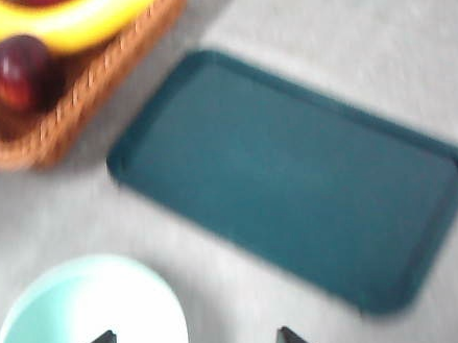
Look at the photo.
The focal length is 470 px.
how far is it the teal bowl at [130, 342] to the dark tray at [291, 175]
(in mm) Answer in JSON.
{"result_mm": 182}
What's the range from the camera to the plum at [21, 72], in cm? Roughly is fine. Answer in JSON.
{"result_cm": 37}
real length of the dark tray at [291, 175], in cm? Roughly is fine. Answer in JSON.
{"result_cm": 27}
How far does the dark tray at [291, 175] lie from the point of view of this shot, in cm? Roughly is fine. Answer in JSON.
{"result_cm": 38}
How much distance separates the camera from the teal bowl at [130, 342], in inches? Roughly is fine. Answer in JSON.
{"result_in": 13}
